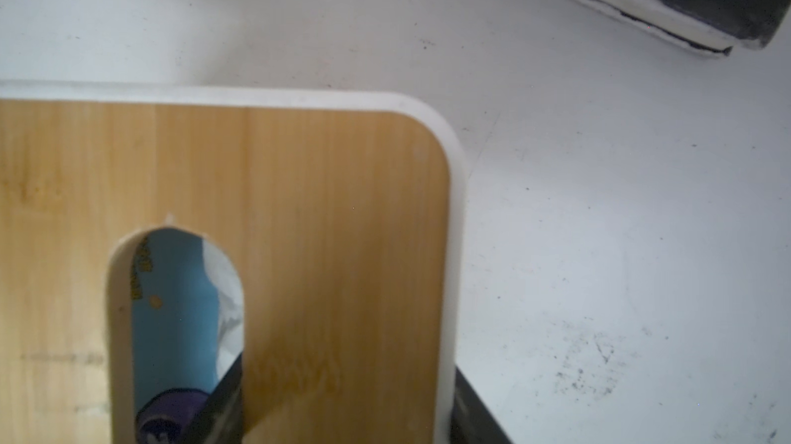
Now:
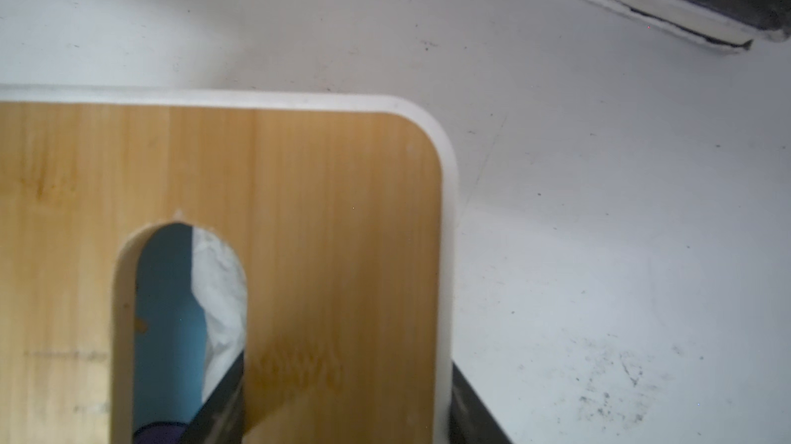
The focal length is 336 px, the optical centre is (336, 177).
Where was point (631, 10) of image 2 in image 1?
[622, 14]
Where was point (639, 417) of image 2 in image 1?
[608, 390]
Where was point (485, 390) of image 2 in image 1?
[471, 368]
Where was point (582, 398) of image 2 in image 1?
[559, 373]
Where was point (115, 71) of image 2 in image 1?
[116, 64]
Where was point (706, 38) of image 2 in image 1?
[690, 43]
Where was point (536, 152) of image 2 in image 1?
[526, 149]
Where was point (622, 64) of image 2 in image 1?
[610, 66]
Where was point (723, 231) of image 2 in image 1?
[692, 224]
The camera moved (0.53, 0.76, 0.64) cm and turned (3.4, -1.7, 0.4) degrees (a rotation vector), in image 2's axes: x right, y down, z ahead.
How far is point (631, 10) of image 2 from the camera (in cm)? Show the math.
Same point in image 1: (622, 14)
Lens distortion: small, but non-square pixels can throw off triangulation
Depth: about 16.1 cm
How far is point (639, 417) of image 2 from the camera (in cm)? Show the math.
Same point in image 1: (608, 390)
Lens distortion: small, but non-square pixels can throw off triangulation
Depth: about 17.4 cm
